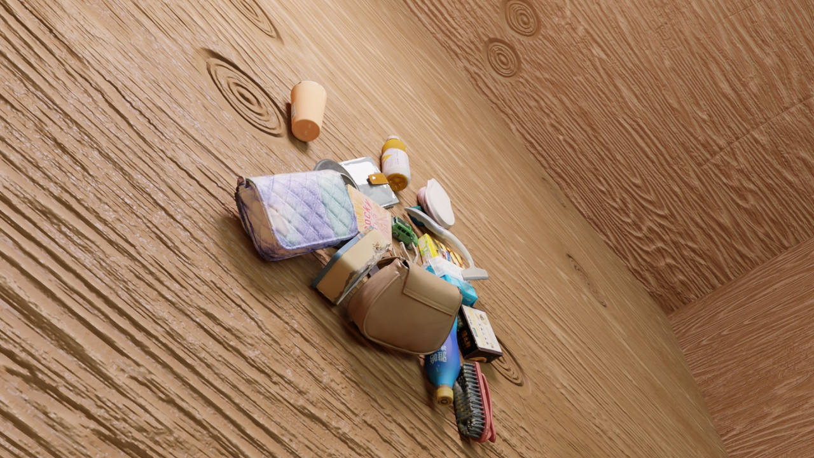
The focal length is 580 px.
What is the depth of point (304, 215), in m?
0.905
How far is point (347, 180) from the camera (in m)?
1.091
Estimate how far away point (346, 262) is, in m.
0.962
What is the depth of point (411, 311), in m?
0.949
